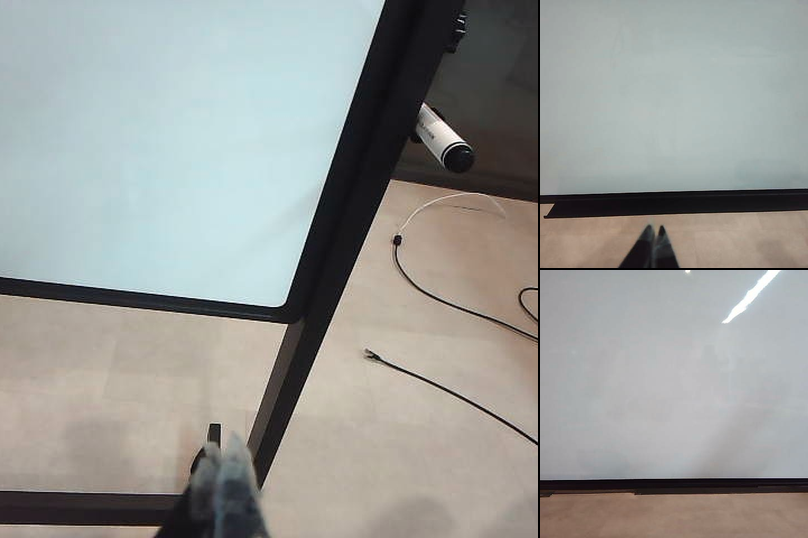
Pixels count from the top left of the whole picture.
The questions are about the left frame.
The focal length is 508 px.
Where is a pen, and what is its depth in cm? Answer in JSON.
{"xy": [443, 139], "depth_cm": 27.4}
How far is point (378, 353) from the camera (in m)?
1.37
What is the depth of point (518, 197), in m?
2.38
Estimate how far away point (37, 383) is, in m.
1.11
